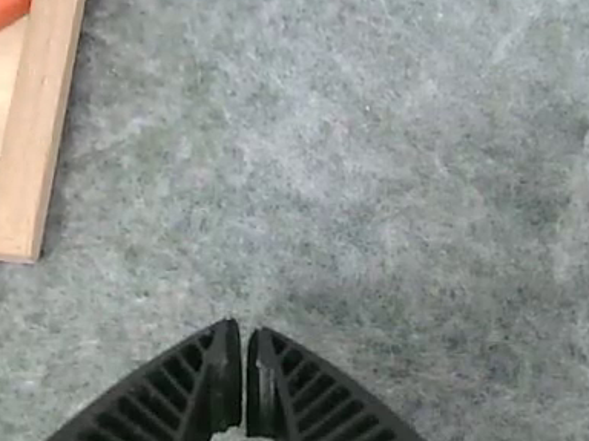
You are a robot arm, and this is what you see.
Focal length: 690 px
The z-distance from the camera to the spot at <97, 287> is 15.8 cm.
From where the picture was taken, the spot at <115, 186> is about 16.4 cm away.
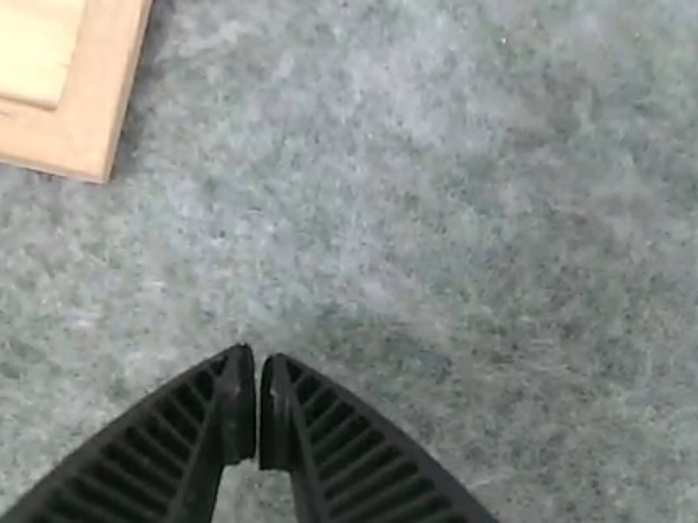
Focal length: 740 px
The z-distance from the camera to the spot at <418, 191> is 15.3 cm.
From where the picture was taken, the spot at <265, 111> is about 14.8 cm away.
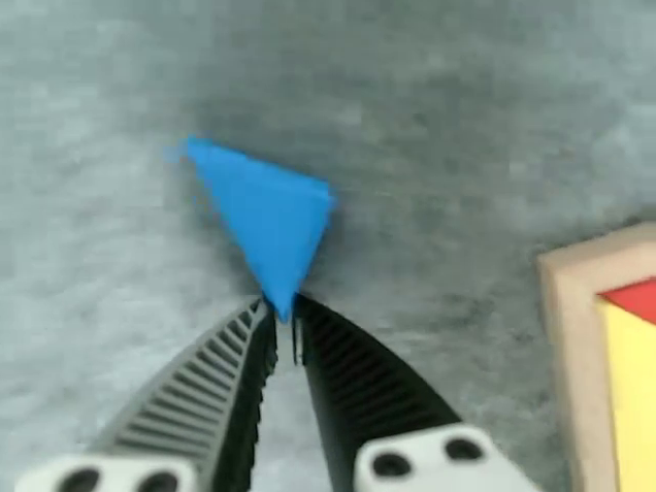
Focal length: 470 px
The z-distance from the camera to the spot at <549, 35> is 11.6 cm.
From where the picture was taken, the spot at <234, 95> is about 11.7 cm away.
